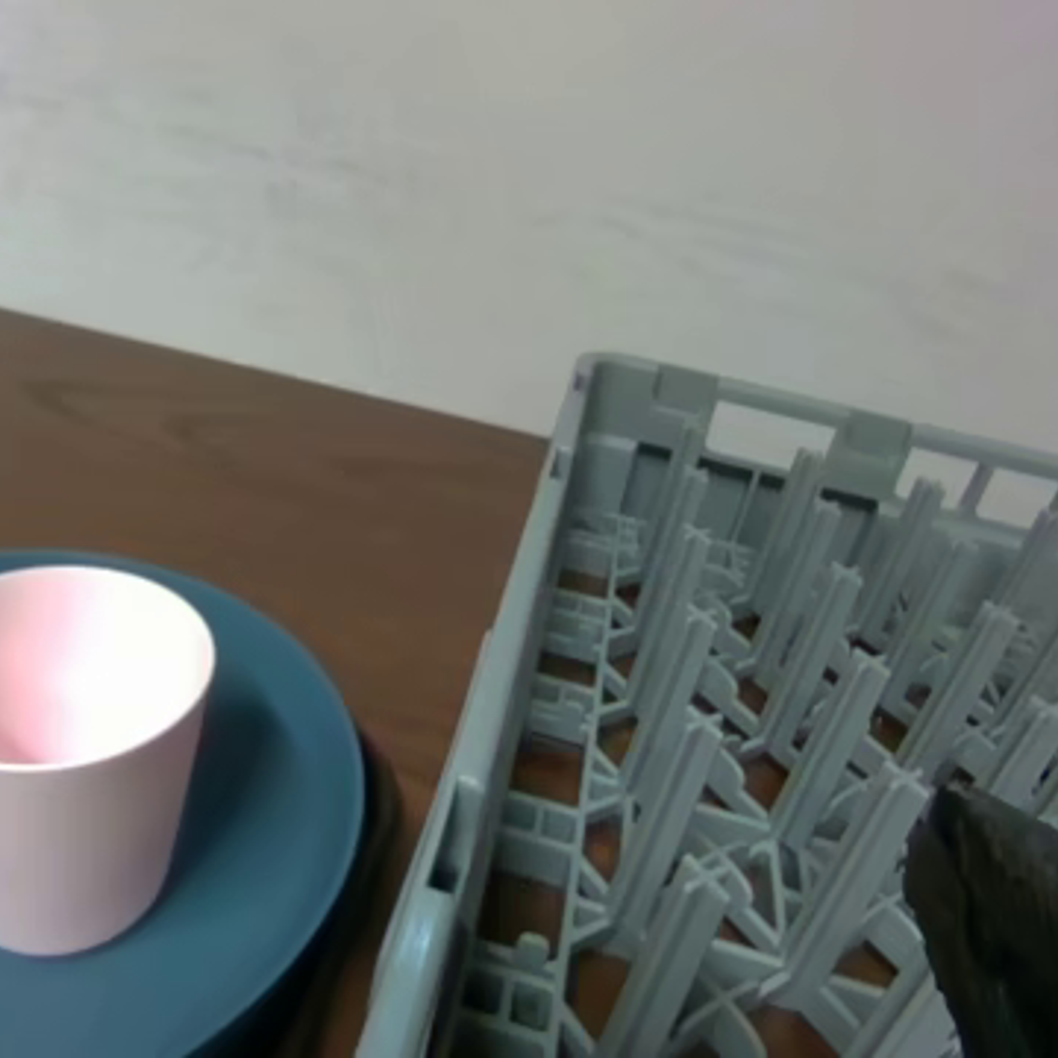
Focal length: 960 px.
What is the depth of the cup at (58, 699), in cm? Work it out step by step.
Physical size ≈ 9.8 cm
Edges: (13, 574), (137, 917)
Apparent size = √((137 - 13)² + (917 - 574)²) = 365 px
Distance from the camera = focal length · physical size / apparent size = 960 · 9.8 / 365 = 25.8 cm
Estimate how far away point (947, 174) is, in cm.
50.2
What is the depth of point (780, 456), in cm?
51.3
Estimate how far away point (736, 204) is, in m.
0.531
